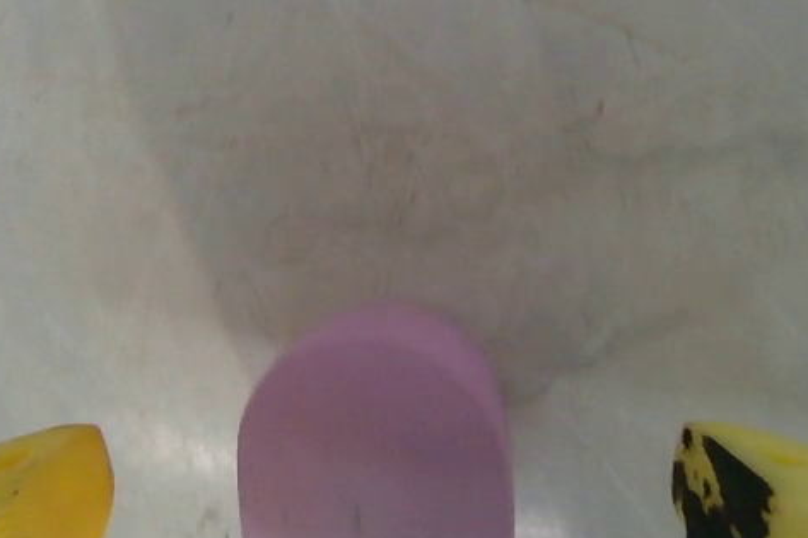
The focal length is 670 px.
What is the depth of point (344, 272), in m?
0.12
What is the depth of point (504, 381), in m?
0.12
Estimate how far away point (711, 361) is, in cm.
10.9
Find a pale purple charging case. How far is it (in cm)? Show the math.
Location: (374, 468)
Opposite edges: (238, 460), (509, 460)
Size in pixels = 509 - 238 = 271 px
Actual size ≈ 3.9 cm
Distance from the camera = focal length * actual size / size in pixels = 670 * 3.9 / 271 = 9.6 cm
